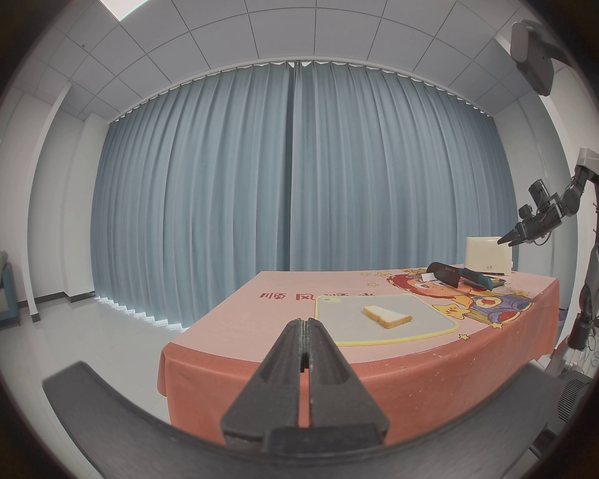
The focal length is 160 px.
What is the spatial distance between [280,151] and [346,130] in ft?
2.027

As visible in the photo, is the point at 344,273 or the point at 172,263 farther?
the point at 172,263

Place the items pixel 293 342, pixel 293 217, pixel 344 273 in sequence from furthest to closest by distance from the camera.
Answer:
pixel 293 217 > pixel 344 273 > pixel 293 342

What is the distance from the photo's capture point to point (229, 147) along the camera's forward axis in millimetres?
1246

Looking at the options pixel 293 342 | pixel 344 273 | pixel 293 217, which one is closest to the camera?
pixel 293 342

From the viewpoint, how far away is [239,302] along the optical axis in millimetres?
367

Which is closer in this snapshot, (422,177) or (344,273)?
(344,273)

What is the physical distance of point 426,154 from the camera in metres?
1.201

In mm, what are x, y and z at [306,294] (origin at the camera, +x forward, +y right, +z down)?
(434, 18, 149)

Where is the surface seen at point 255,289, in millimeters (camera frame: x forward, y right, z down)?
(464, -133, 149)

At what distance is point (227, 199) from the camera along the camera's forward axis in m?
1.251

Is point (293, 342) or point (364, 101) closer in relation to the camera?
point (293, 342)

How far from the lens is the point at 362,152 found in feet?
4.002

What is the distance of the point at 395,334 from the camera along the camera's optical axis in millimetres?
210

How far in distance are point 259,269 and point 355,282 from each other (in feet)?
2.844

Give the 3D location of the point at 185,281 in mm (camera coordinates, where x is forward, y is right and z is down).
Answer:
(1279, -1051, 380)

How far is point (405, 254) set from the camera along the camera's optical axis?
4.026ft

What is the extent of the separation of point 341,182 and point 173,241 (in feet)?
5.147

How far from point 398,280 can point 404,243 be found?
34.71 inches

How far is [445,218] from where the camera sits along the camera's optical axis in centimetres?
120.7

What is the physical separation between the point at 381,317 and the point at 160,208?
1.857m

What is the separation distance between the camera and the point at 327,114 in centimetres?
123.4

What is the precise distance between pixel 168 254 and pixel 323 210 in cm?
146.0
